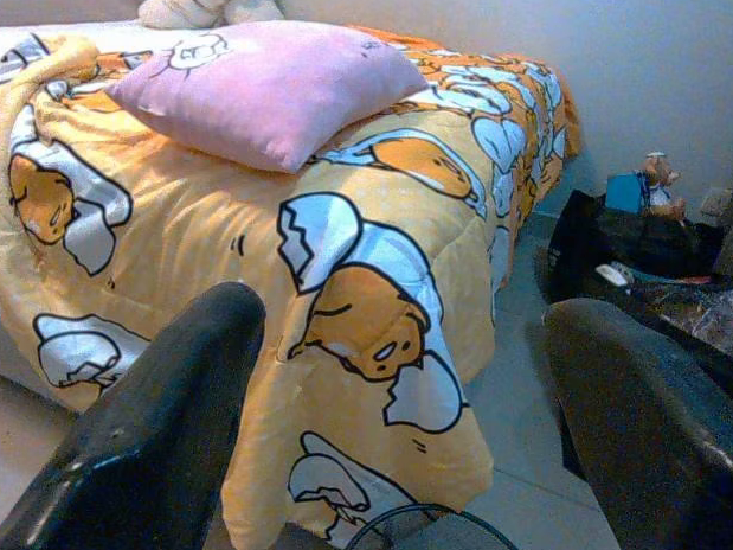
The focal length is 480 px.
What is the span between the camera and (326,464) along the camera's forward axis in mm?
590

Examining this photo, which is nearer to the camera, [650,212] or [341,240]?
[341,240]

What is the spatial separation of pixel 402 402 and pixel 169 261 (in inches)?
12.23

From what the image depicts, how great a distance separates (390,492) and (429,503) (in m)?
0.050

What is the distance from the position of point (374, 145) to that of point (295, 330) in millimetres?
263

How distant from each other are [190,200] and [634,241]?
101.5 centimetres

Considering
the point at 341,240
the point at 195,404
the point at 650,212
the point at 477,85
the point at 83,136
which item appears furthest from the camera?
the point at 650,212

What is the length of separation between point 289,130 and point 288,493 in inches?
17.19

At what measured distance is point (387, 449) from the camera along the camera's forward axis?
552 mm

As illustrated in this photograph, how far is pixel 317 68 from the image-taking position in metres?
0.553

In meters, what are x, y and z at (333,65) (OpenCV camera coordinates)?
(-0.039, -0.248, 0.569)

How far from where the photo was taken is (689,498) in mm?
61

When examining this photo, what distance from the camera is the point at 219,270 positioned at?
533 mm

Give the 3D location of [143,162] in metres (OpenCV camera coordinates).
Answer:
(-0.271, -0.136, 0.583)

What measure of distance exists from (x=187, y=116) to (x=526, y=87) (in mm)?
825

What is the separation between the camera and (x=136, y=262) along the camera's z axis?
1.892 ft

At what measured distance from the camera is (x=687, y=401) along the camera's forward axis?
2.54 inches

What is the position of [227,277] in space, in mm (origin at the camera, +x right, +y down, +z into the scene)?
(-153, 3, 531)

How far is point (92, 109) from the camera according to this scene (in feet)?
2.280

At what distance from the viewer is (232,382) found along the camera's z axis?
0.274 ft

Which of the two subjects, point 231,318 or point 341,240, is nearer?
point 231,318

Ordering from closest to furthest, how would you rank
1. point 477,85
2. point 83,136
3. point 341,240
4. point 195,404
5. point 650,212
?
point 195,404, point 341,240, point 83,136, point 477,85, point 650,212

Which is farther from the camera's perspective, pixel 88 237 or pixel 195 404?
pixel 88 237
